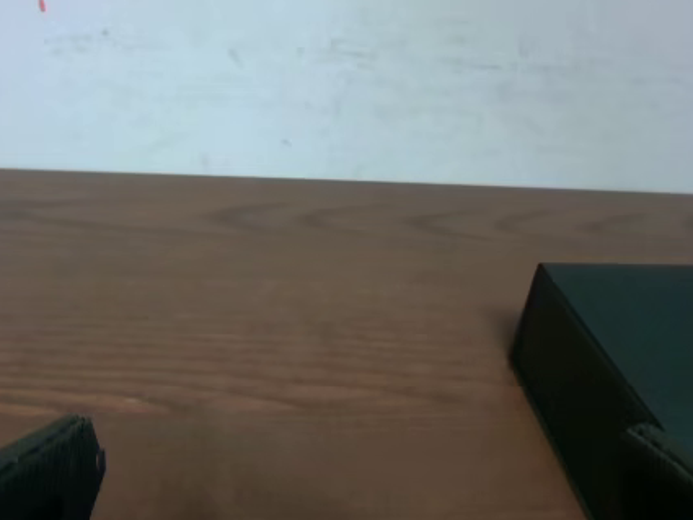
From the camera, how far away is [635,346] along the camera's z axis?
26.3 cm

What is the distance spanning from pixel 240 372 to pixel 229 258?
0.139 m

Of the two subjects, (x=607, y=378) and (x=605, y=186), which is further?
(x=605, y=186)

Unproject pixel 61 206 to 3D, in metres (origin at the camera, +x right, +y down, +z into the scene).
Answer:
(-0.275, -0.052, 0.515)

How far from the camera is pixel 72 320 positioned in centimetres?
37.5

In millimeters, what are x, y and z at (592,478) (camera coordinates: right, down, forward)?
(128, 114, 269)

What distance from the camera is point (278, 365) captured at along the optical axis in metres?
0.353

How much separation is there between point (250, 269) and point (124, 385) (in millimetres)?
147

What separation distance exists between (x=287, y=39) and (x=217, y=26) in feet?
0.220

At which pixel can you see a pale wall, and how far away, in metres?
(357,67), 0.547 metres

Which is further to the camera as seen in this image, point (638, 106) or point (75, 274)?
point (638, 106)

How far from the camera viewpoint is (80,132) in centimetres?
55.8

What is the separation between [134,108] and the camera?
54.6 cm

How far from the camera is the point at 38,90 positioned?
532mm

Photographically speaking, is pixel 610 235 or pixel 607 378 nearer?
pixel 607 378

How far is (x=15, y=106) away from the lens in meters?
0.540

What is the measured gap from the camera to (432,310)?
16.36 inches

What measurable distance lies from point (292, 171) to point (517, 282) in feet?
0.924
